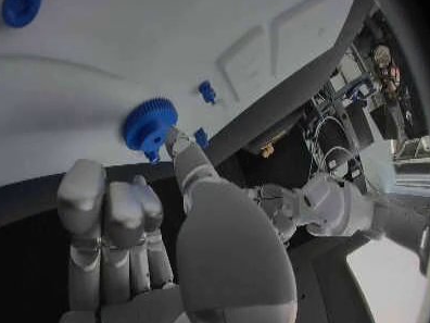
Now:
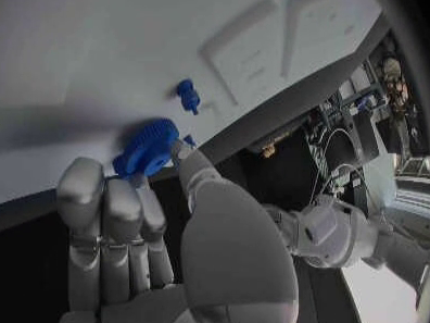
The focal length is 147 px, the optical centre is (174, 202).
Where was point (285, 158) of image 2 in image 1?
[283, 156]
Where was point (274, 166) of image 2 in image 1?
[272, 164]
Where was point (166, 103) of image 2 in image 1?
[191, 97]
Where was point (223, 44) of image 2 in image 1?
[231, 57]
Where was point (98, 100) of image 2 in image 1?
[151, 90]
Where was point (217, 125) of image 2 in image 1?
[223, 120]
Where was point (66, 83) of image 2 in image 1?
[138, 73]
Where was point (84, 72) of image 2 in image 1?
[150, 68]
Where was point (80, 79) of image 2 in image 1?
[147, 73]
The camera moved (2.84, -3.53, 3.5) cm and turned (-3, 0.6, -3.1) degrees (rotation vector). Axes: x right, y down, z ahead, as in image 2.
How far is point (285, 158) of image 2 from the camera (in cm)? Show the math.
Same point in image 1: (283, 156)
Lens distortion: too large to triangulate
Depth by eye ≈ 219.6 cm
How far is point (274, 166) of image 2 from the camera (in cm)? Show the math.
Same point in image 1: (272, 164)
Lens distortion: too large to triangulate
Depth by eye ≈ 233.9 cm
